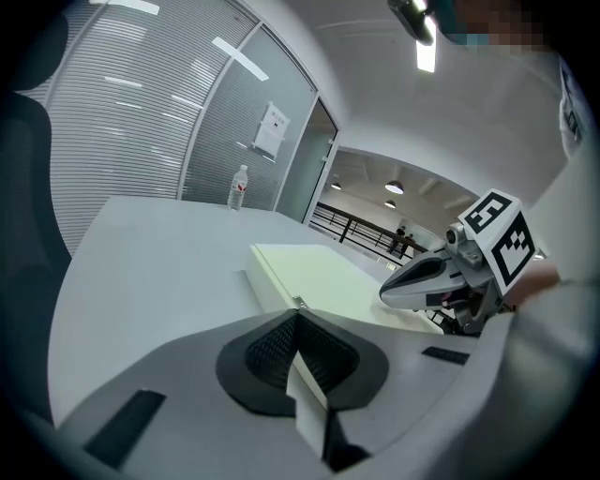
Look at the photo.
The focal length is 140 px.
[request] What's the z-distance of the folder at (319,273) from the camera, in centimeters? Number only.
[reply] 23.3
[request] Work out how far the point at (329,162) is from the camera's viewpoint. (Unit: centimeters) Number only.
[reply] 219.9
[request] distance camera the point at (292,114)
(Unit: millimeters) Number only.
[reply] 1226
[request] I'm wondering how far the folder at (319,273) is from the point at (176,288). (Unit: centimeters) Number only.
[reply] 21.9
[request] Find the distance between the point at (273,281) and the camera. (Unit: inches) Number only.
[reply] 7.0
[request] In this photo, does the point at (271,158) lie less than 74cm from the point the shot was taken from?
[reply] no
